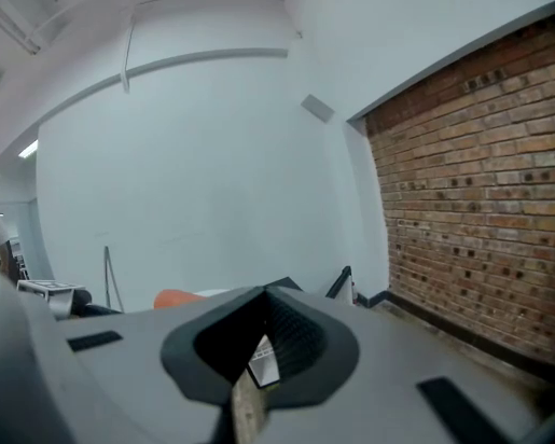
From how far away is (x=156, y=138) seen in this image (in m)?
0.76

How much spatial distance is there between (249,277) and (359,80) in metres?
1.39

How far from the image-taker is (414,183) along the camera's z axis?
2.617ft

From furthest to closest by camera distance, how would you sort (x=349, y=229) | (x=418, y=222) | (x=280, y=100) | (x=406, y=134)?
1. (x=349, y=229)
2. (x=280, y=100)
3. (x=418, y=222)
4. (x=406, y=134)

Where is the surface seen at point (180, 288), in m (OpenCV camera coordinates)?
(-0.597, 0.429, 0.900)

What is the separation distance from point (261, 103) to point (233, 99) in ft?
0.63

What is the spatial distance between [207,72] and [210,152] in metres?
0.61

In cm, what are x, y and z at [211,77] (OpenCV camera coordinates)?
(-43.8, -97.3, 79.7)

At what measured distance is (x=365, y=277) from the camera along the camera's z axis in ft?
3.69

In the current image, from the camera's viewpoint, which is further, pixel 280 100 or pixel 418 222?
pixel 280 100

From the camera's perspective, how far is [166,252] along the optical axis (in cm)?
85.7

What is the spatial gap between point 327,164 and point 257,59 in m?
0.97

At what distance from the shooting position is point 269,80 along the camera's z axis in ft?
3.00

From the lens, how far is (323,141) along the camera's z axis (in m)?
1.08

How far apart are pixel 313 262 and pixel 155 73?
1.75 m

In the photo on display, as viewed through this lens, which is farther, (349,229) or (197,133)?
(349,229)

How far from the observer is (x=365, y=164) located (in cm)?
101.7

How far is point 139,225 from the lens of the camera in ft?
2.60

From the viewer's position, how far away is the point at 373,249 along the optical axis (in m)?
1.10

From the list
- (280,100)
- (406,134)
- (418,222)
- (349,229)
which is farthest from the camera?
(349,229)

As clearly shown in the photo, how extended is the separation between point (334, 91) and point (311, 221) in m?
0.93

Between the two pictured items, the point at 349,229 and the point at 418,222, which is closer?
the point at 418,222

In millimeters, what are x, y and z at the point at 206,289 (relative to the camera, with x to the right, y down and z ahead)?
(-440, 432, 947)
